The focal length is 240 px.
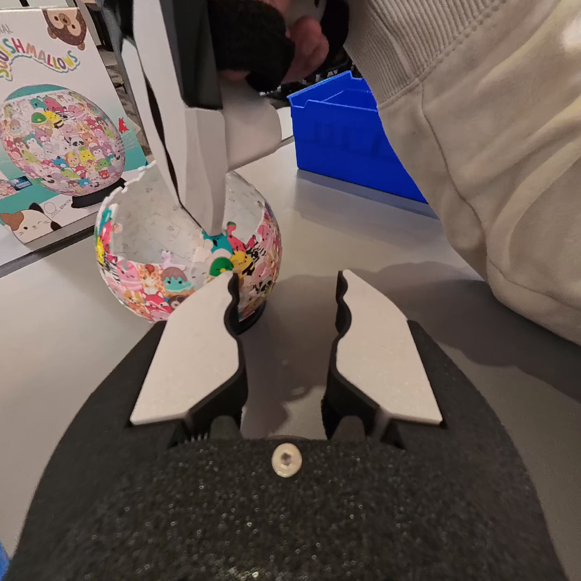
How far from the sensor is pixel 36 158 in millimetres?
283

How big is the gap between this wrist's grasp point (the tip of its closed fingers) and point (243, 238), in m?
0.03

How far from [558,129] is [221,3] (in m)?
0.17

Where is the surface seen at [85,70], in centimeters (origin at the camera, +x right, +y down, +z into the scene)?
(-23.5, -25.3, 28.0)

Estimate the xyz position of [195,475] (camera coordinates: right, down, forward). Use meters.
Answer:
(-0.018, 0.035, 0.047)

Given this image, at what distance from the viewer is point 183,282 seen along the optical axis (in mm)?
137

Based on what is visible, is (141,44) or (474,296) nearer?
(141,44)

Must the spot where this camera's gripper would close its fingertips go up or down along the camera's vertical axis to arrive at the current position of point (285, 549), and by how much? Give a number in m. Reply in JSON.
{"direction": "down", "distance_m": 0.051}

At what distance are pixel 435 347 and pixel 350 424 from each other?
42 mm

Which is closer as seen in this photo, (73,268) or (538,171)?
(538,171)

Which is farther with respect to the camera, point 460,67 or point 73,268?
point 73,268

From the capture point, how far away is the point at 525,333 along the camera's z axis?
21.6 cm

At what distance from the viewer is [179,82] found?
85 millimetres

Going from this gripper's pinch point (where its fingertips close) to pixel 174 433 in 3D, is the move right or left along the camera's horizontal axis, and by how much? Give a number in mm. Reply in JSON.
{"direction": "left", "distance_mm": 26}

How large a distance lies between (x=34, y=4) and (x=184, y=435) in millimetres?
6488

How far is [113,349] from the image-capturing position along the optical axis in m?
0.21

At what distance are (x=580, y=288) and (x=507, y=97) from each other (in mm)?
121

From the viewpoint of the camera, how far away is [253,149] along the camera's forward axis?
0.396 feet

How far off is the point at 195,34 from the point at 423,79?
0.423 ft

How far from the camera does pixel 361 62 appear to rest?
6.17 inches

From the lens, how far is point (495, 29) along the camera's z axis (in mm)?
115

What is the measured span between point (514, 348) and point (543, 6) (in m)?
0.22

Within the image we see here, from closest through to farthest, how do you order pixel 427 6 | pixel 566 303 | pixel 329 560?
pixel 329 560 → pixel 427 6 → pixel 566 303

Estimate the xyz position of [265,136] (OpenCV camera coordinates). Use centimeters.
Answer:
(-1.3, -7.8, 12.4)

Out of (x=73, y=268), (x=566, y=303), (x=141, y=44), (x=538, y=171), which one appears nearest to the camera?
(x=141, y=44)

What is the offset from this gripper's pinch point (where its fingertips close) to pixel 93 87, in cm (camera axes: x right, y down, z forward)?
(-23.4, -23.4, 14.9)

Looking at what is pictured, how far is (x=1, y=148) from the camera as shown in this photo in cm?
25.9
